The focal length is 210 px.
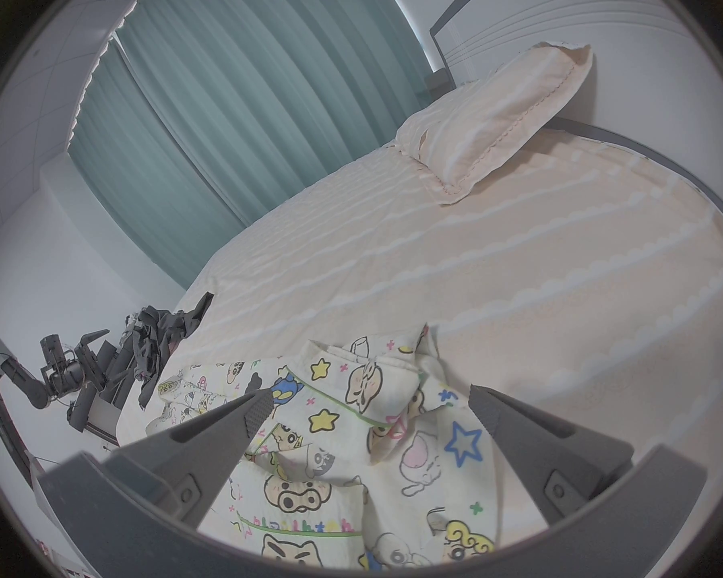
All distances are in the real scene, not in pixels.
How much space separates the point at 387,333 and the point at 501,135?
0.376m

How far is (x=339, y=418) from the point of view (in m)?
0.141

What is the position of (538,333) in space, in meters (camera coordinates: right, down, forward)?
(0.141, 0.036, 0.132)

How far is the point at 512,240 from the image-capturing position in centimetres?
20.1

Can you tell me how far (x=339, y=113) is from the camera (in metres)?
1.080

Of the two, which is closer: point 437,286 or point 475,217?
point 437,286

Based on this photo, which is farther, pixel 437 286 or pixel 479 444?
pixel 437 286

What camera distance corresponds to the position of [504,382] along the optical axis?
0.410ft

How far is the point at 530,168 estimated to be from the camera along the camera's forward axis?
265 millimetres

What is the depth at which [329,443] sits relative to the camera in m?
0.129

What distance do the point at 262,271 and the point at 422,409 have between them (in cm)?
51.8

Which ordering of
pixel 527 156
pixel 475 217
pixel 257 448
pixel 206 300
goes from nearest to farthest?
1. pixel 257 448
2. pixel 475 217
3. pixel 527 156
4. pixel 206 300

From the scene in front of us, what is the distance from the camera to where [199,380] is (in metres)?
0.333

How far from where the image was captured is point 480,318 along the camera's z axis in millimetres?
168

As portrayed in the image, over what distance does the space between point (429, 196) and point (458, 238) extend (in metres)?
0.146

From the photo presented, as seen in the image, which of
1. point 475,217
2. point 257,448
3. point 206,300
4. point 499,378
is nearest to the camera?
point 499,378

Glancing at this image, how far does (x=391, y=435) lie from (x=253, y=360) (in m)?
0.245

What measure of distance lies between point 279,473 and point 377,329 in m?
0.176

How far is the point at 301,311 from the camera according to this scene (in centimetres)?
30.8

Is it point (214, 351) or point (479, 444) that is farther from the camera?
point (214, 351)

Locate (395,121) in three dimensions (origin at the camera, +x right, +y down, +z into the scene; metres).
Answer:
(0.221, -1.112, 1.141)

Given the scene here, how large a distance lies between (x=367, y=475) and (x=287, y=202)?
129.2cm

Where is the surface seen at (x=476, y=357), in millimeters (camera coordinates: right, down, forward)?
(92, 55, 149)
